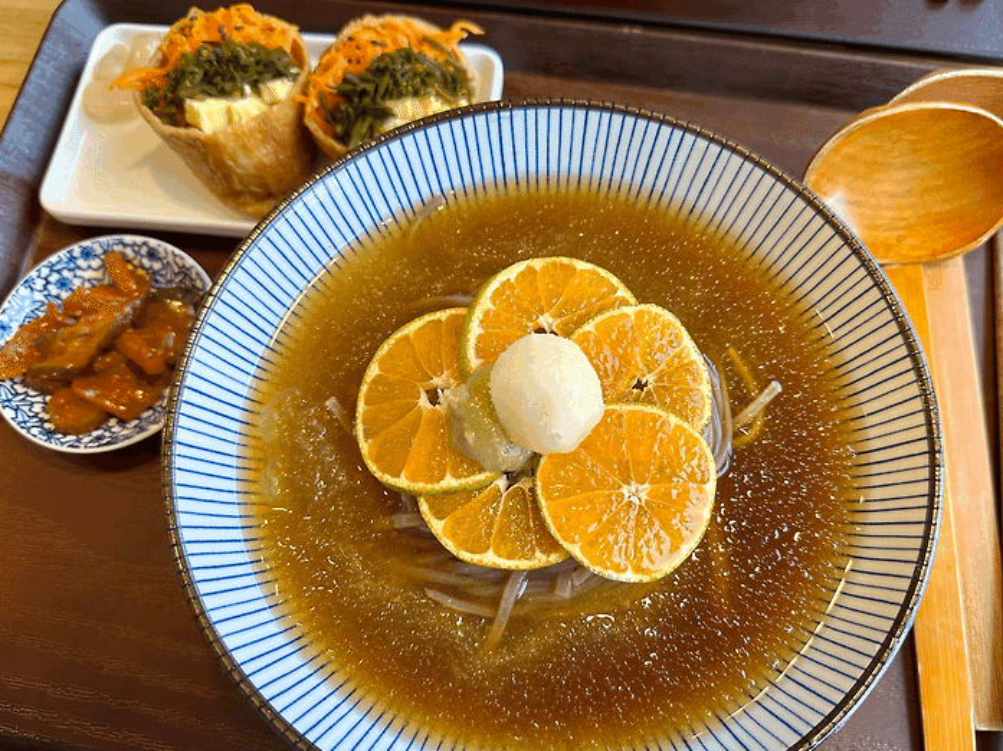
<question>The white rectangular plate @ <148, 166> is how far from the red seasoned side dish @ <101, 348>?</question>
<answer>84 millimeters.</answer>
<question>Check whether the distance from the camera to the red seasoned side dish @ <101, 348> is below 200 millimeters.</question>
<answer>No.</answer>
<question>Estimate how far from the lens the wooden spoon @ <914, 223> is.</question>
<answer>283 millimeters.</answer>
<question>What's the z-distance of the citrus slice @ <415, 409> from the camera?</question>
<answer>234 millimeters.</answer>
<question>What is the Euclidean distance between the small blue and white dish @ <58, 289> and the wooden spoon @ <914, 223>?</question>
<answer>300 millimeters.</answer>
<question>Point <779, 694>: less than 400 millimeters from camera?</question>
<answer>Yes.</answer>
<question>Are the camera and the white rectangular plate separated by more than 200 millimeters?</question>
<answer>Yes.</answer>
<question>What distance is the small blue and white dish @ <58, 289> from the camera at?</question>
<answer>283 millimeters.</answer>
